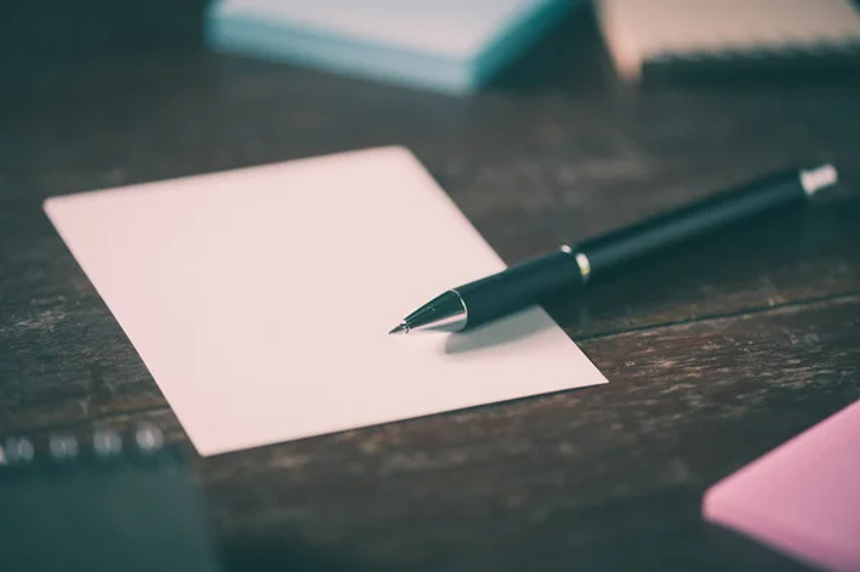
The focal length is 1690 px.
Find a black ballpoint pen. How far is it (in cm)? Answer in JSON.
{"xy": [609, 254], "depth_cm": 41.3}
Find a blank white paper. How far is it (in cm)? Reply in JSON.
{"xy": [303, 298], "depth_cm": 40.1}
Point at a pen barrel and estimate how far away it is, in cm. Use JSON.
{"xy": [691, 220], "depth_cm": 42.9}
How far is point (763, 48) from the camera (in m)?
0.526
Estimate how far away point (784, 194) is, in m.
0.445
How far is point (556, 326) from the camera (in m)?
0.398
